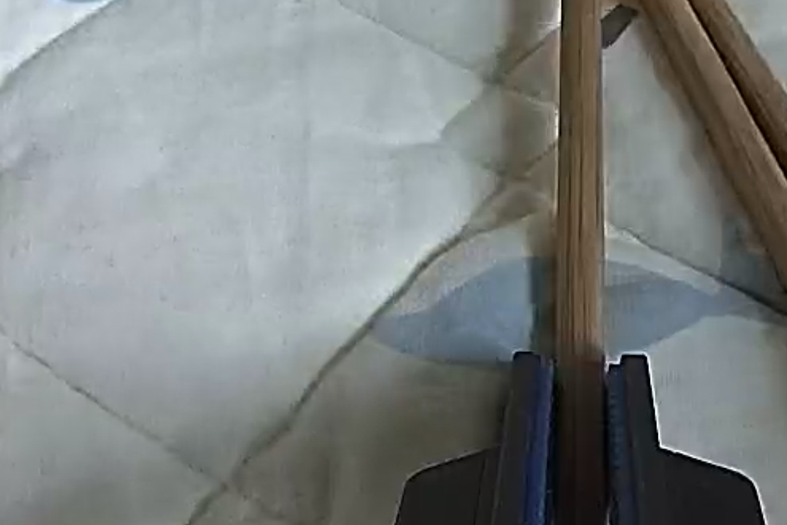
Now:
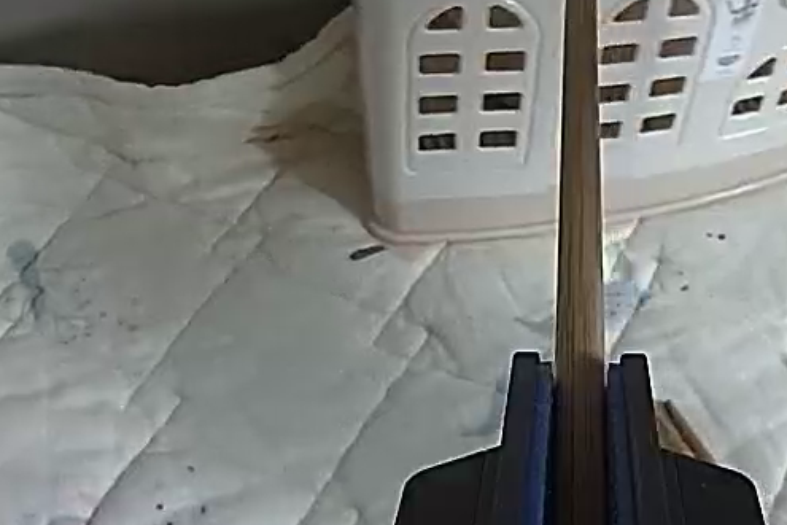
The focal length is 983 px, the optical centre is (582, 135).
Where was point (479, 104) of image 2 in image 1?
out of view
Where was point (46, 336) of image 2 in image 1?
out of view
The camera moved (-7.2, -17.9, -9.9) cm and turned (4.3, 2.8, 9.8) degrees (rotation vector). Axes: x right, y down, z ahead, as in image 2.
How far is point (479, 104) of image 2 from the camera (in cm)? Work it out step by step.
Same point in image 1: out of view, so can't triangulate
Depth ≈ 34.1 cm
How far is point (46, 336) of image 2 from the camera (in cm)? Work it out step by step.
Same point in image 1: out of view, so can't triangulate
Depth ≈ 32.5 cm
